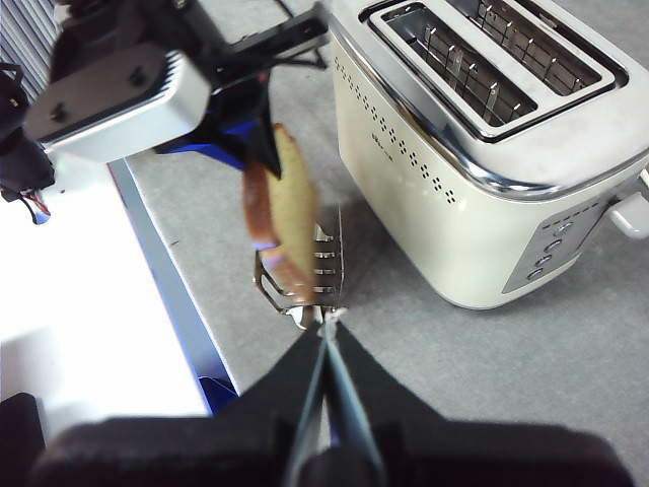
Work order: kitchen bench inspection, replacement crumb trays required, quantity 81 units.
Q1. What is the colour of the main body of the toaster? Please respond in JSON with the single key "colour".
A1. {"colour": "cream"}

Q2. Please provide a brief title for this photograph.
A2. Robot Arm Holding Bread Beside Toaster

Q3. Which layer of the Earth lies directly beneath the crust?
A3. The mantle lies directly beneath the Earth's crust.

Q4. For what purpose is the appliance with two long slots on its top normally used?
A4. It is normally used to brown slices of bread with heat.

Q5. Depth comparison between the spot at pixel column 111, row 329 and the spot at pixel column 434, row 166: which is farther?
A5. the spot at pixel column 111, row 329

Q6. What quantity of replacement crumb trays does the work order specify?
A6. The work order specifies 81 units of replacement crumb trays.

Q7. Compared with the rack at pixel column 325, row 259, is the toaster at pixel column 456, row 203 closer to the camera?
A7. yes

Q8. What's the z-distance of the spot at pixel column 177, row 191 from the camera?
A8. 0.50 m

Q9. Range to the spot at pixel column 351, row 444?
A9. 0.09 m

